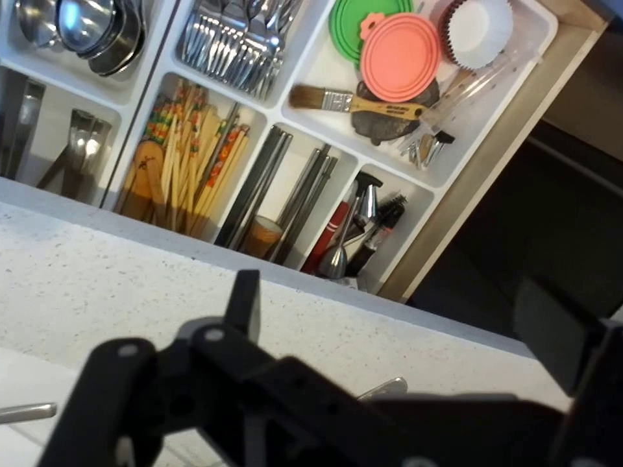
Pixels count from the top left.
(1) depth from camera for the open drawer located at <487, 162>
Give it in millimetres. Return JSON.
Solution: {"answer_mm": 558}
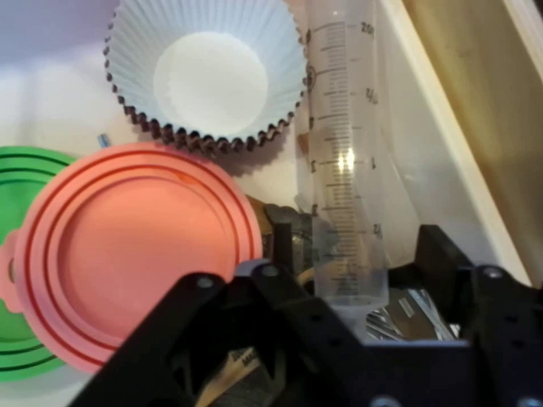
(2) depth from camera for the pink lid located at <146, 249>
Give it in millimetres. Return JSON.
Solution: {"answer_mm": 168}
